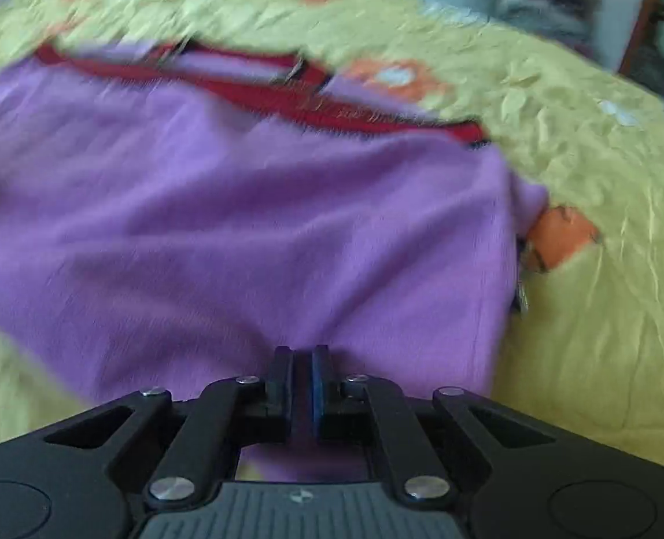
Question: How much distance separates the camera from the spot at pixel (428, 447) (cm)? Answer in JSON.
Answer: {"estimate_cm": 6.9}

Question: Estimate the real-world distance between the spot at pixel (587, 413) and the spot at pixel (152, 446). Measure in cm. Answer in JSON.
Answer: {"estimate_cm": 17.3}

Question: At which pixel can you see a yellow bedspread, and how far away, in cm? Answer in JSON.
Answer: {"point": [623, 277], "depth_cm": 21.6}

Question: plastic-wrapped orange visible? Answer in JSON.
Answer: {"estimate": false}

